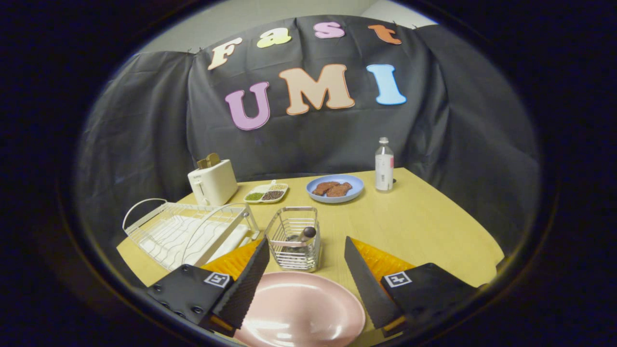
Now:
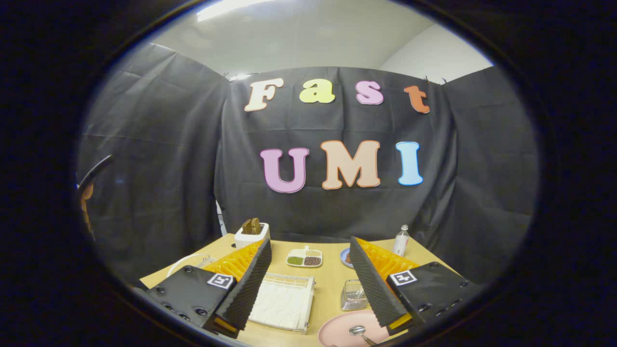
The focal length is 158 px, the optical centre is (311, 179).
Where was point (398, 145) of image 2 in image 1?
[369, 68]
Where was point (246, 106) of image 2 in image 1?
[209, 66]
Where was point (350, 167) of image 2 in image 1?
[315, 90]
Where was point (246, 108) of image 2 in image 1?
[209, 67]
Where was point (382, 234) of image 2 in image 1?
[368, 163]
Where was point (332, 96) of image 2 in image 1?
[289, 37]
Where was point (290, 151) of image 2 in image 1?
[251, 88]
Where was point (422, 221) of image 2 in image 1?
[417, 150]
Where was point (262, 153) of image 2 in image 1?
[226, 98]
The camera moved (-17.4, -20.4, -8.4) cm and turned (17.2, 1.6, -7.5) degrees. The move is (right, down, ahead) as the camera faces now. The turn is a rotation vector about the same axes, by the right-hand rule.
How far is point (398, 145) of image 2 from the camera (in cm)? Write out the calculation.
Match in image 1: (369, 68)
Lens distortion: too large to triangulate
Estimated depth ≈ 85.3 cm
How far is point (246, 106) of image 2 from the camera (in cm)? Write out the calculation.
Match in image 1: (209, 66)
Lens distortion: too large to triangulate
Estimated depth ≈ 99.1 cm
